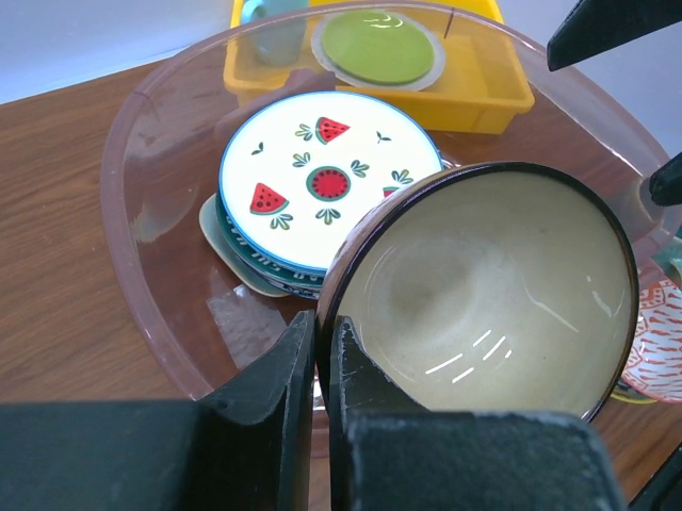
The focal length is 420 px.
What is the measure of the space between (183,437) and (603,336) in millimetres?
181

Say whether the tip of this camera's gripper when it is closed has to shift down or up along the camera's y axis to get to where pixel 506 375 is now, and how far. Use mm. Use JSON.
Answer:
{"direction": "down", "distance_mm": 27}

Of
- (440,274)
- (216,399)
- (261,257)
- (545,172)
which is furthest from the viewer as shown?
(261,257)

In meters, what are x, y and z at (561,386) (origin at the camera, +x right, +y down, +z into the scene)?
(0.090, 0.054, 0.175)

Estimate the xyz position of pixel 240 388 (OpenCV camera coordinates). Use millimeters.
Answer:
(-22, 26, 83)

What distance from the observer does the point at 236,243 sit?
35.3cm

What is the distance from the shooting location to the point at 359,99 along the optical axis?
0.427 metres

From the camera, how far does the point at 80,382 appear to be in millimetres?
343

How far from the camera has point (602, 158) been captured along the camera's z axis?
55.9 cm

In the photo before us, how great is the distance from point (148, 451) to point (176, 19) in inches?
26.01

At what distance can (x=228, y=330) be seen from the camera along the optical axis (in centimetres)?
37.7

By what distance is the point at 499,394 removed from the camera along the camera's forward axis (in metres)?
0.179

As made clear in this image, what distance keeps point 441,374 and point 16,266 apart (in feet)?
1.337

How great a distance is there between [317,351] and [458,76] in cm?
57.1

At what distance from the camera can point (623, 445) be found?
374mm

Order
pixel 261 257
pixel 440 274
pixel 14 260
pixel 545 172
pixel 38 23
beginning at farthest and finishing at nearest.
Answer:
pixel 38 23, pixel 14 260, pixel 261 257, pixel 440 274, pixel 545 172

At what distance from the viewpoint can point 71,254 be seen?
1.304ft

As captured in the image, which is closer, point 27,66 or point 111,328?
point 111,328

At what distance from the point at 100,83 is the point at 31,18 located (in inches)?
3.37

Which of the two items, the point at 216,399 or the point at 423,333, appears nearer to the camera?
the point at 216,399

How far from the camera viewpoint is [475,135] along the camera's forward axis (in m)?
0.547

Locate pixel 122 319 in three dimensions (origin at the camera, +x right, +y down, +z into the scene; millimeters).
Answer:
(-205, 55, 373)

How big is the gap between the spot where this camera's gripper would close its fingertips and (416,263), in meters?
0.059

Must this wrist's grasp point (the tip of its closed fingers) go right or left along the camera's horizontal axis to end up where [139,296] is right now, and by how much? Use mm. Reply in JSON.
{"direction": "left", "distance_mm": 104}

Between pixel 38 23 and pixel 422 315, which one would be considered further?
pixel 38 23

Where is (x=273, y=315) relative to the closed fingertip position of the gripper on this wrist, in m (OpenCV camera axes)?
(-0.062, 0.029, 0.241)

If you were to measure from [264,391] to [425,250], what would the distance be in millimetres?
118
